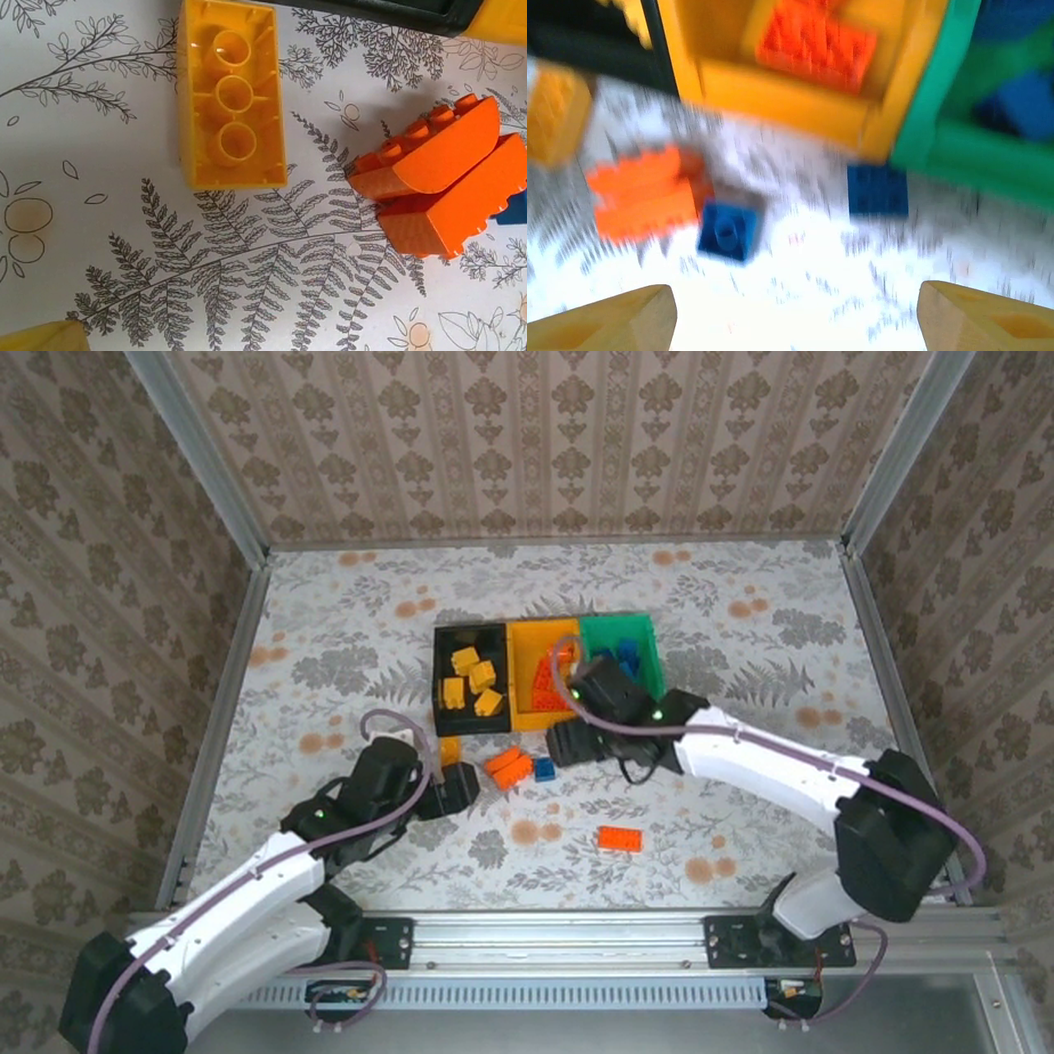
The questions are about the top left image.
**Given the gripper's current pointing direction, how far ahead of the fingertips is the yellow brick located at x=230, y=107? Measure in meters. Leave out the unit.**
0.08

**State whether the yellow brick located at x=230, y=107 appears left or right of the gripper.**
left

